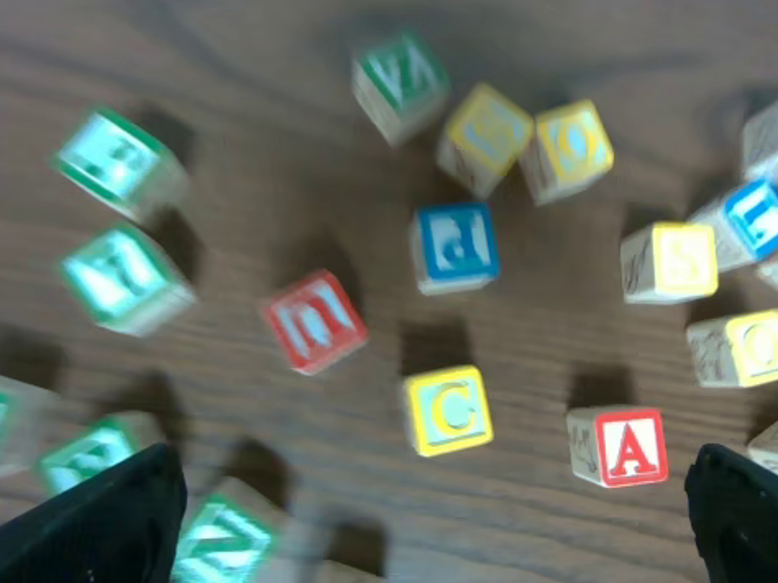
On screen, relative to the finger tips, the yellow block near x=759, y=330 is higher.
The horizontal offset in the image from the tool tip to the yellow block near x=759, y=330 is 0.15 metres right.
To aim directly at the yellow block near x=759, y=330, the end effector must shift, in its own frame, down.
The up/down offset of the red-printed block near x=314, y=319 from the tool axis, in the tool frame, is 0.03 metres down.
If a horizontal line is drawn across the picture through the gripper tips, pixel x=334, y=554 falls below it.
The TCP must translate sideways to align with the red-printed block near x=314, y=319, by 0.04 metres left.
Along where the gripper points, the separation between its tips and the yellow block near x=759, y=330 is 0.13 metres.
